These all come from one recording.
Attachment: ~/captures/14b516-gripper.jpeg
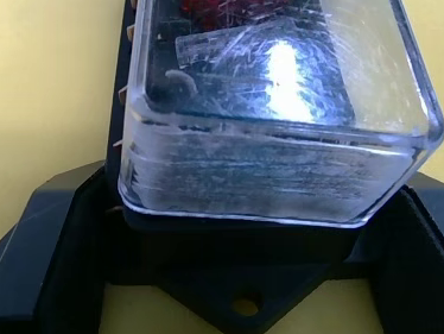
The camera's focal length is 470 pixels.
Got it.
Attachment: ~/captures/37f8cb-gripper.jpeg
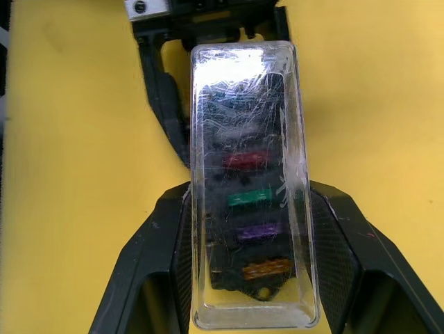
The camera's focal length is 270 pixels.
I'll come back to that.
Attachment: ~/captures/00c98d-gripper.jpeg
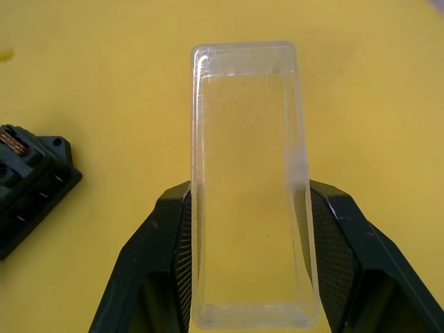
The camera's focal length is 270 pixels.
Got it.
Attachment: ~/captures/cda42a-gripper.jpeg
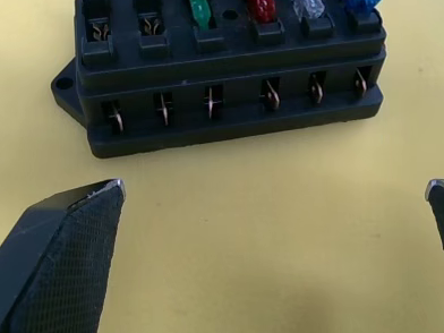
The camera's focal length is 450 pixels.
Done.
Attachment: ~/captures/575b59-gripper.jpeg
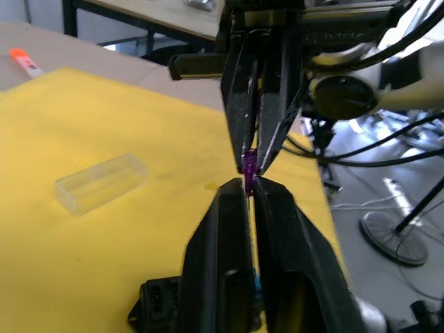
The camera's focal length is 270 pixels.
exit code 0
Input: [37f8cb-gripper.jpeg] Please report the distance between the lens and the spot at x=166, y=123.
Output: approx. 13.9 centimetres
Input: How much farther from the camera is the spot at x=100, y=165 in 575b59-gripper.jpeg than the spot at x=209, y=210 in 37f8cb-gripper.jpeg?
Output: 23.3 centimetres
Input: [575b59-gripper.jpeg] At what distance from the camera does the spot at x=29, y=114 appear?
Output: approx. 38.3 centimetres
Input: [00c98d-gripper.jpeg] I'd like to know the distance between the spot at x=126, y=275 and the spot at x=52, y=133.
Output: approx. 15.3 centimetres
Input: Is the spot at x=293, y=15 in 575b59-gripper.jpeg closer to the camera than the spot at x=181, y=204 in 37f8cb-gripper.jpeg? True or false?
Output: false
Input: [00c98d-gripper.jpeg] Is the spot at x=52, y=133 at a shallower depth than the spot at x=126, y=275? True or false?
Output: false
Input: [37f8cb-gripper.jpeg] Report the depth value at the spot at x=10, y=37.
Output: approx. 18.1 centimetres
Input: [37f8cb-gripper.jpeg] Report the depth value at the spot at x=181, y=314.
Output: approx. 6.6 centimetres
